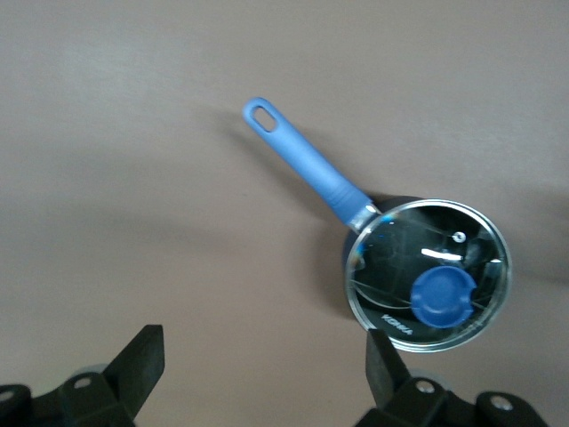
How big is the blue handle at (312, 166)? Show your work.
Physical size ≈ 15.5 cm
Opposite edges: (248, 102), (358, 212)
Size in the image = √((358 − 248)² + (212 − 102)²) = 156 px
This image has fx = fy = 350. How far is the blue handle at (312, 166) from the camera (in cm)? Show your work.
Depth = focal length × physical size ÷ size in the image = 350 × 15.5 ÷ 156 = 34.8 cm
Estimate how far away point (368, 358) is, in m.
0.144
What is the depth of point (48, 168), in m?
0.446
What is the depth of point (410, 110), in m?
0.414
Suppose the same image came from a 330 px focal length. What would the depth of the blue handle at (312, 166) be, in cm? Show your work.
Depth = focal length × physical size ÷ size in the image = 330 × 15.5 ÷ 156 = 32.8 cm
